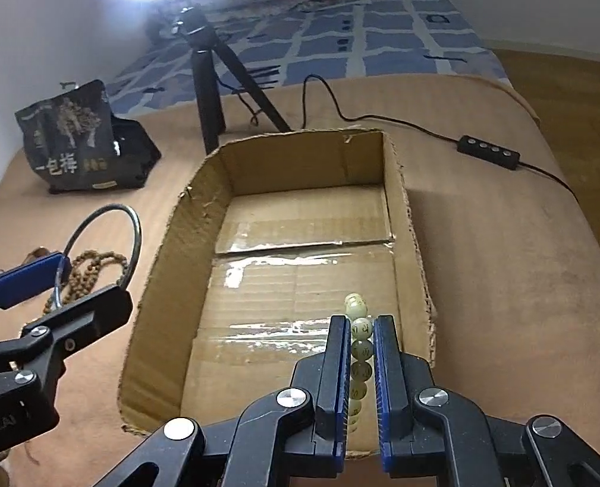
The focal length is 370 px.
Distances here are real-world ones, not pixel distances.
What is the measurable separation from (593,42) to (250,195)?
5.929 feet

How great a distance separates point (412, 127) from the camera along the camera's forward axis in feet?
1.325

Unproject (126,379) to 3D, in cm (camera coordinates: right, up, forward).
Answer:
(-10.6, -8.0, 19.1)

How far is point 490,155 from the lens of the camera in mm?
336

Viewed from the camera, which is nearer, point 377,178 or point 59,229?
point 377,178

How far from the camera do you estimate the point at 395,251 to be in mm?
273

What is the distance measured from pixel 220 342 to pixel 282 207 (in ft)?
0.460

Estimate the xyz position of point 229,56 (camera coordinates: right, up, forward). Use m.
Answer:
(-0.082, 0.198, 0.353)

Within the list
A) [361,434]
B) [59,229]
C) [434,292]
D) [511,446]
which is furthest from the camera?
[59,229]

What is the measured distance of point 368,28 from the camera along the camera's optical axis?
733 mm

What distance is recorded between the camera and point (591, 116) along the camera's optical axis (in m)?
0.877

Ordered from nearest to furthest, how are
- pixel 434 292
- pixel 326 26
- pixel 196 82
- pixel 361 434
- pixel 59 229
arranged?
pixel 361 434 < pixel 434 292 < pixel 196 82 < pixel 59 229 < pixel 326 26

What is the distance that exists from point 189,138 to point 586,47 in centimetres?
177.9

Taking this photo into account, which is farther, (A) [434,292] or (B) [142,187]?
(B) [142,187]

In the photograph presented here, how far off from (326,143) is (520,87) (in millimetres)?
1139

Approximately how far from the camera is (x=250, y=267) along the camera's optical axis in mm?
302

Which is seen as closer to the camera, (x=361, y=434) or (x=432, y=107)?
(x=361, y=434)

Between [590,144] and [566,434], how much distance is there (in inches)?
44.68

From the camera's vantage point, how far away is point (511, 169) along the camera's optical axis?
326 millimetres

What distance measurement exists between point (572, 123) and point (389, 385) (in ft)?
3.990

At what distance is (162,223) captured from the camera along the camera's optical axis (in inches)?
14.90

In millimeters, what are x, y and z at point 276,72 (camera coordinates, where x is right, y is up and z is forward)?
(-51, 311, 622)

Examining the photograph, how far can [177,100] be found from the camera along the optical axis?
2.045ft
